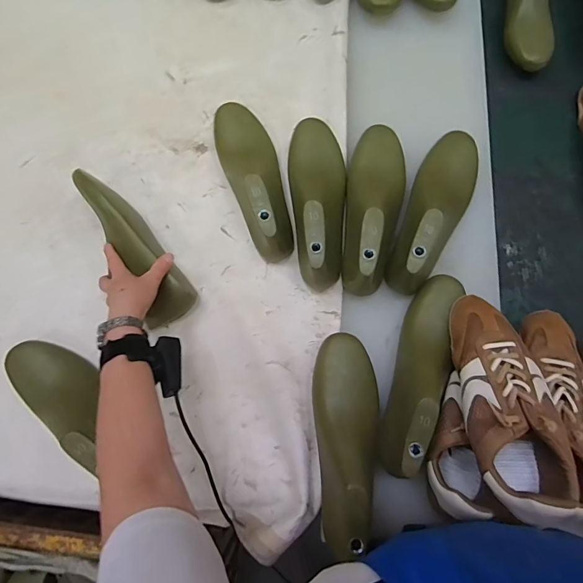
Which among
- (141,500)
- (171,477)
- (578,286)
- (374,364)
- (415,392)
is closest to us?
(141,500)

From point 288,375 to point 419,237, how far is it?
0.845 ft

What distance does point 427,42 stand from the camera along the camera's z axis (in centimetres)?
66.7

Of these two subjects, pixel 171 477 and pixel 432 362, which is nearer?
pixel 171 477

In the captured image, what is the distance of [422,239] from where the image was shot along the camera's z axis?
499 millimetres

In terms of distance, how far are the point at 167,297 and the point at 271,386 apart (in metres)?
0.193

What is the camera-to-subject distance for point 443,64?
0.660m

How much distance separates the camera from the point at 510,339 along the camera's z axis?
468 millimetres

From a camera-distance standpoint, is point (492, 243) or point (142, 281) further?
point (492, 243)

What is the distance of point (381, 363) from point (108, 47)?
29.33 inches

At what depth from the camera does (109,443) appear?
361 mm

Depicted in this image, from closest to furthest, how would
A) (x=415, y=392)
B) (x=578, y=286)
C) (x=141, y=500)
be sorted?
1. (x=141, y=500)
2. (x=415, y=392)
3. (x=578, y=286)

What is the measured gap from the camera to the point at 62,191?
0.658 meters

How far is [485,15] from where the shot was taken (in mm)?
707

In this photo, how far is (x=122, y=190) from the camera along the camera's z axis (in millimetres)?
639

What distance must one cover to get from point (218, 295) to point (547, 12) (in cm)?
77.5

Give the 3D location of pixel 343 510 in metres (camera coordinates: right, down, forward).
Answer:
(0.057, 0.242, 0.431)

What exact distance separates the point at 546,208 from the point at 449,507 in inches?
19.67

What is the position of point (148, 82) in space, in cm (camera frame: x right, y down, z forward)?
(-25.6, -37.5, 69.6)

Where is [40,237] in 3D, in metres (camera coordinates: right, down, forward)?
(-0.405, -0.086, 0.625)

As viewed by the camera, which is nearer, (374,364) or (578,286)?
(374,364)

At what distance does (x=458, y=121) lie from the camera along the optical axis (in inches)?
25.68

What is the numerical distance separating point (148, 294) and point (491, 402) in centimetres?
42.6
